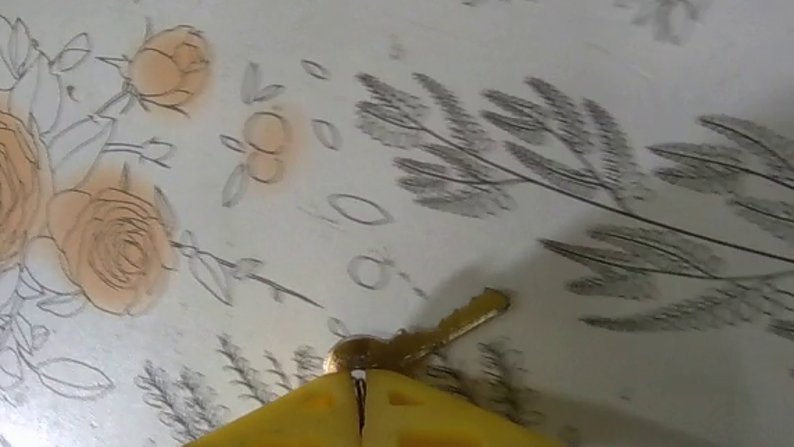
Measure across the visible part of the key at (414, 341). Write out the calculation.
Physical span: about 3.4 cm
Opposite edges: (328, 372), (505, 310)
Span in the image = sqrt((505 - 328)^2 + (372 - 310)^2) = 188 px
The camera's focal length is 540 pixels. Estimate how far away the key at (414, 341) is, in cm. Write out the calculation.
Depth = focal length * physical span / span in the image = 540 * 3.4 / 188 = 9.8 cm
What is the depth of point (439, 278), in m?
0.09
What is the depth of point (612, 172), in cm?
8.4
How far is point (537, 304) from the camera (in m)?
0.09
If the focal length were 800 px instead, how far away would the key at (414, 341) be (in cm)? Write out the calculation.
Depth = focal length * physical span / span in the image = 800 * 3.4 / 188 = 14.5 cm
